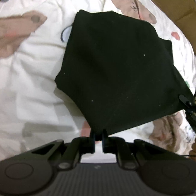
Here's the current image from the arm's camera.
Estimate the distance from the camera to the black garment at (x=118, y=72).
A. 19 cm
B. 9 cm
A
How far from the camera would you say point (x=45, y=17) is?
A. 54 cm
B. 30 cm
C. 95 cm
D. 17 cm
D
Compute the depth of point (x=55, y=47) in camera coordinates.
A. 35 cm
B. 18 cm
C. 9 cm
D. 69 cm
B
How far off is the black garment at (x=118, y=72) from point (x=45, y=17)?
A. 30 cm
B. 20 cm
B
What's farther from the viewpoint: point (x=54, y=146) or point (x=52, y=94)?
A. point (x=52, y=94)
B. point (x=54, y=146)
A
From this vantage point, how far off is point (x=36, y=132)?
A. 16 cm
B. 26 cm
A
